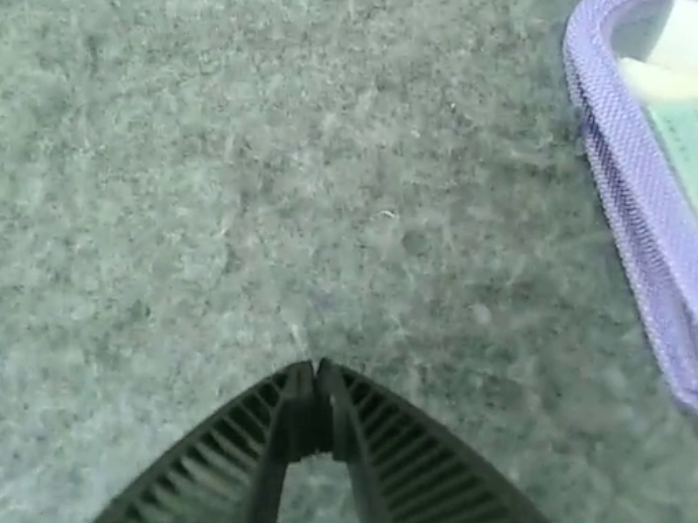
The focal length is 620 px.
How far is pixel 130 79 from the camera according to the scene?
165mm

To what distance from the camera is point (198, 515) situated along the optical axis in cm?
8.9

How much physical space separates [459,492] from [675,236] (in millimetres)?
93

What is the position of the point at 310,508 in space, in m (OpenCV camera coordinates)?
(-0.009, 0.059, 0.148)

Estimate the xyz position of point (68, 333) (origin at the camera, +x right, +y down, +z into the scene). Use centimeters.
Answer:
(-6.9, 1.8, 15.2)

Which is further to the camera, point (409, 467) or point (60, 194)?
point (60, 194)

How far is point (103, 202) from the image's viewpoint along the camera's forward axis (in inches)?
6.23

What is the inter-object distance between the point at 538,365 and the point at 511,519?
0.075 metres

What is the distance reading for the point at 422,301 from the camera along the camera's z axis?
6.25 inches

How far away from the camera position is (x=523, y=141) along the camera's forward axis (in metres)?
0.169

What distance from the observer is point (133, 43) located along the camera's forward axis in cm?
16.7

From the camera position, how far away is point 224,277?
0.157 meters

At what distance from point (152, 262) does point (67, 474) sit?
0.176 ft

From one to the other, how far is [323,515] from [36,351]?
0.080 meters

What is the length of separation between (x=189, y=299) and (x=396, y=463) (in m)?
0.077

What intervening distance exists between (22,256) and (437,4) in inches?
5.05

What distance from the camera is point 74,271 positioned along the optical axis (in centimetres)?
15.4

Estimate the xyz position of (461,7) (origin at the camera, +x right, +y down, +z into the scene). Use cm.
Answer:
(3.1, -7.1, 17.5)

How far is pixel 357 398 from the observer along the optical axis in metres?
0.121

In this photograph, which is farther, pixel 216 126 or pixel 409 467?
pixel 216 126
